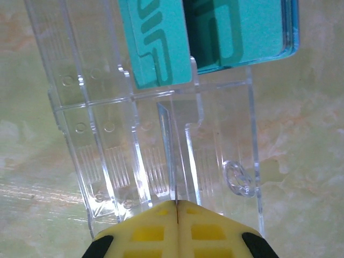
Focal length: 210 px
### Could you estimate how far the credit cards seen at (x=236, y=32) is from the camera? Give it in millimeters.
74 millimeters

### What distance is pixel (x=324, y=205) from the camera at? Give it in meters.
0.237 meters

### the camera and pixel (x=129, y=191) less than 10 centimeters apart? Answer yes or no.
no

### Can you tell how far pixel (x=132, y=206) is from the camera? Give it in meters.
0.187 meters

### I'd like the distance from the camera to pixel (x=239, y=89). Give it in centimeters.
18.7 centimeters

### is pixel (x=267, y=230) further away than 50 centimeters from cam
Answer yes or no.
no

